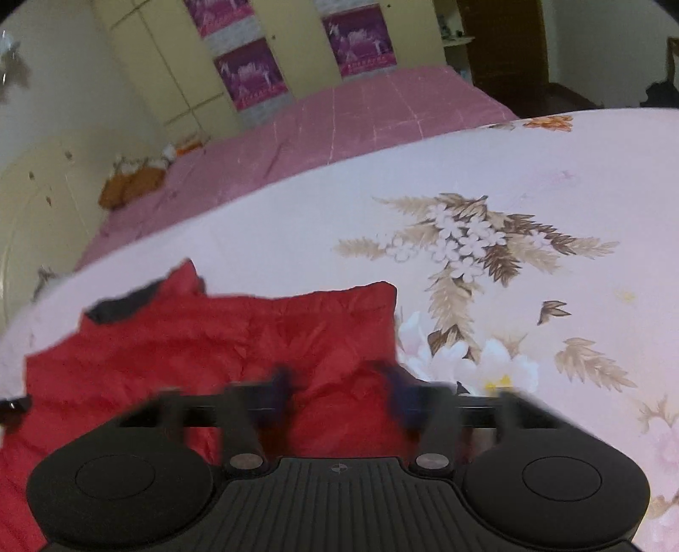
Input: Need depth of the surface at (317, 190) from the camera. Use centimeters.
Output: ~30.4 cm
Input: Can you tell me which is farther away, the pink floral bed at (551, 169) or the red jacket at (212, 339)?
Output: The pink floral bed
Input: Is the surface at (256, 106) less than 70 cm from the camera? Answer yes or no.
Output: No
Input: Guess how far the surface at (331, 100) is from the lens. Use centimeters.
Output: ~126.7 cm
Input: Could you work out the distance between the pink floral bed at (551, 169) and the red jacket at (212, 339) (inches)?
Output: ~12.1 in
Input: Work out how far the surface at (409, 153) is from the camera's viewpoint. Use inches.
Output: ~11.8 in
